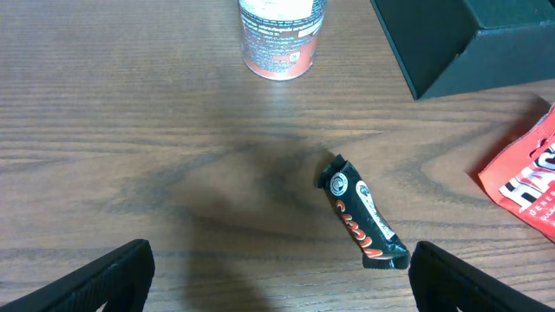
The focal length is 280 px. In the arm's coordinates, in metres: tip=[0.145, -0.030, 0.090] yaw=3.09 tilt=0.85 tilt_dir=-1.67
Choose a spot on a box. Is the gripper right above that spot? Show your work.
Box: pixel (473, 44)
Going straight down, the gripper lands at: (268, 263)
Error right in the picture: about 0.130 m
Error up in the picture: about 0.136 m
Picture right, in the arm's axes = (cos(yaw), sin(yaw)) = (cos(3.09), sin(3.09)) = (-0.999, 0.052)
Picture up, in the arm's axes = (-sin(yaw), cos(yaw)) = (-0.052, -0.999)
Move = error right * picture right + error up * picture up = 0.130 * (-0.999, 0.052) + 0.136 * (-0.052, -0.999) = (-0.137, -0.129) m
Target = tip + move = (0.145, -0.030) + (-0.137, -0.129) = (0.008, -0.159) m
Distance to move = sqrt((-0.137)^2 + (-0.129)^2) = 0.188 m
Lined up (within 0.02 m)? 0.188 >= 0.02, so no
